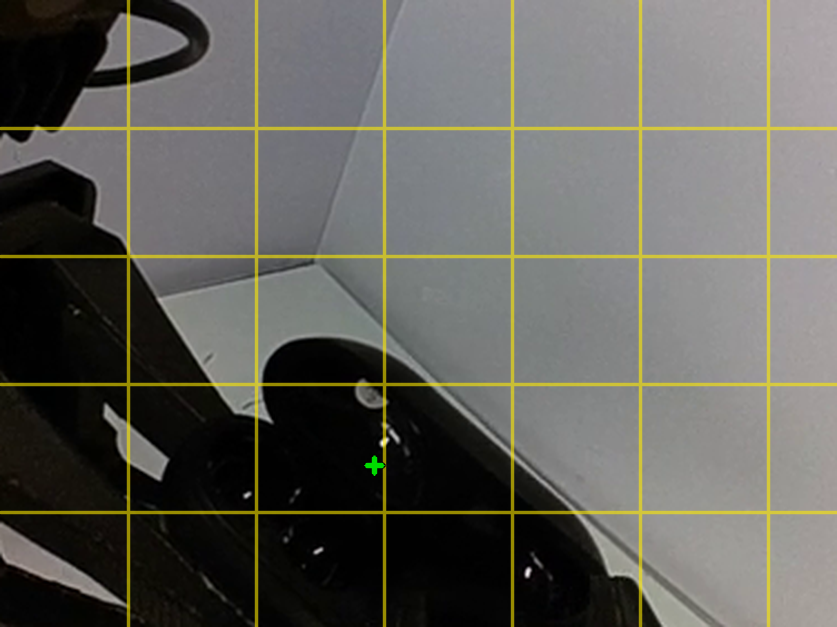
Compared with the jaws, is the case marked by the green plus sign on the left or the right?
left
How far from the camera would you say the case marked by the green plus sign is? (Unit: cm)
~11.1 centimeters
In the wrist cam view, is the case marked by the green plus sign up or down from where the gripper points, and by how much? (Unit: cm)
0.7 centimeters up
